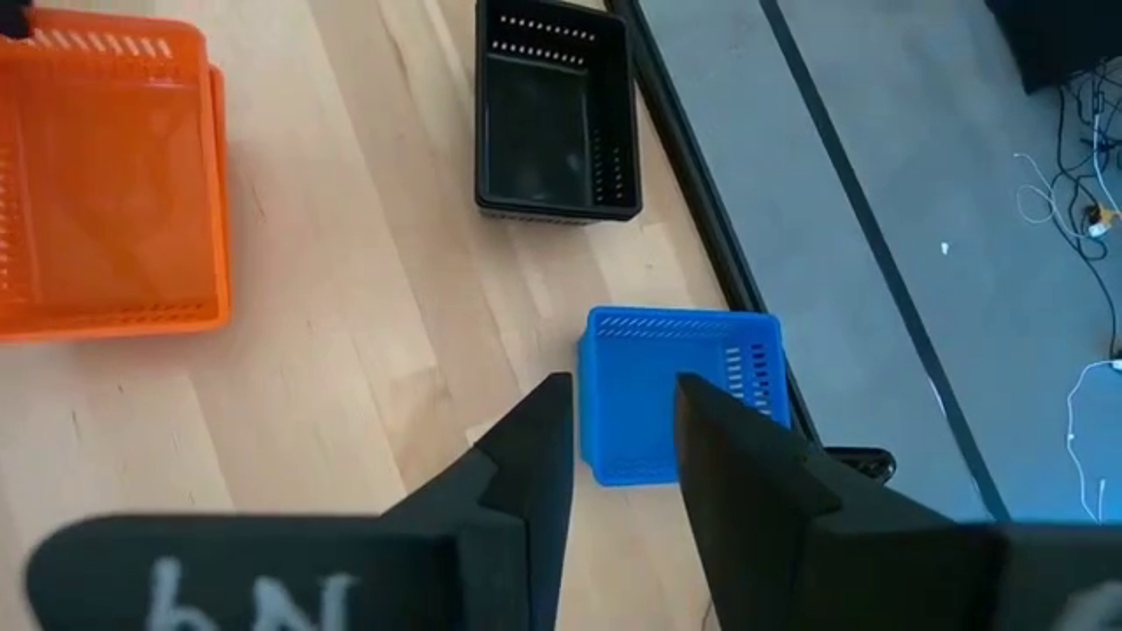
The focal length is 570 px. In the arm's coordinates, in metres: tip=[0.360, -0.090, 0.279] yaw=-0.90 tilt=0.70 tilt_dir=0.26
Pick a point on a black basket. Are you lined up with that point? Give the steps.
Black basket: at (554, 88)
Spot straight below the gripper: (436, 456)
Error right in the picture ≈ 0.072 m
Error up in the picture ≈ 0.282 m
Picture right, in the arm's axes = (cos(yaw), sin(yaw)) = (cos(-0.90), sin(-0.90)) = (0.622, -0.783)
Picture up, in the arm's axes = (-sin(yaw), cos(yaw)) = (0.783, 0.622)
Move = error right * picture right + error up * picture up = 0.072 * (0.622, -0.783) + 0.282 * (0.783, 0.622) = (0.266, 0.119) m
Goal = tip + move = (0.360, -0.090) + (0.266, 0.119) = (0.626, 0.029) m
Length of the move = sqrt(0.266^2 + 0.119^2) = 0.291 m
Lined up (within 0.02 m)? 0.291 >= 0.02, so no
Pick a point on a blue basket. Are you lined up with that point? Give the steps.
Blue basket: at (644, 344)
Spot straight below the gripper: (436, 456)
Error right in the picture ≈ 0.148 m
Error up in the picture ≈ 0.084 m
Picture right, in the arm's axes = (cos(yaw), sin(yaw)) = (cos(-0.90), sin(-0.90)) = (0.622, -0.783)
Picture up, in the arm's axes = (-sin(yaw), cos(yaw)) = (0.783, 0.622)
Move = error right * picture right + error up * picture up = 0.148 * (0.622, -0.783) + 0.084 * (0.783, 0.622) = (0.158, -0.064) m
Goal = tip + move = (0.360, -0.090) + (0.158, -0.064) = (0.518, -0.154) m
Length of the move = sqrt(0.158^2 + (-0.064)^2) = 0.170 m
Lined up (within 0.02 m)? 0.170 >= 0.02, so no
